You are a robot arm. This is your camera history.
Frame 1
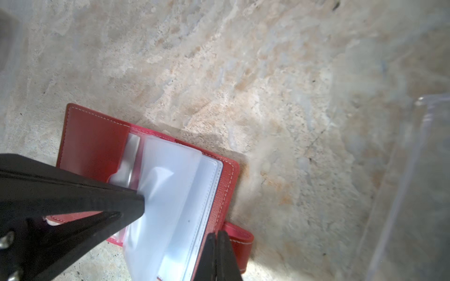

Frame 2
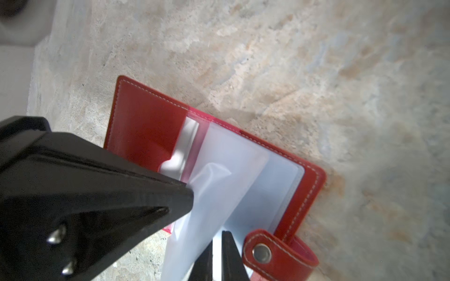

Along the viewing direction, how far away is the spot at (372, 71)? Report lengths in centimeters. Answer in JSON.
{"estimate_cm": 8.1}

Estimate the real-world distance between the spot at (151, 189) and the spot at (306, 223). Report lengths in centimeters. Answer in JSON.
{"estimate_cm": 9.2}

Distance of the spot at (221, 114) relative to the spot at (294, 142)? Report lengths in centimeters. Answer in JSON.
{"estimate_cm": 5.7}

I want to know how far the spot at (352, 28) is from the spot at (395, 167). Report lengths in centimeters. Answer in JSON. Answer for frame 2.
{"estimate_cm": 7.1}

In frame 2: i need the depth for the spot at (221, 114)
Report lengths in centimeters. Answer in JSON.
{"estimate_cm": 12.4}

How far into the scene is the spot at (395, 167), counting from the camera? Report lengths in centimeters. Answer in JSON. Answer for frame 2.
{"estimate_cm": 7.7}

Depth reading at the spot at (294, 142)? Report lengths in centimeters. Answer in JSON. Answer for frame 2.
{"estimate_cm": 9.9}

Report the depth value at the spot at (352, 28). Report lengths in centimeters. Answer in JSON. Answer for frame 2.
{"estimate_cm": 8.6}

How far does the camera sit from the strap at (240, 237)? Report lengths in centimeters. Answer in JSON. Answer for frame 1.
{"estimate_cm": 10.7}

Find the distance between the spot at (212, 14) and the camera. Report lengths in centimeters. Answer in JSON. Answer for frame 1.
{"estimate_cm": 12.7}

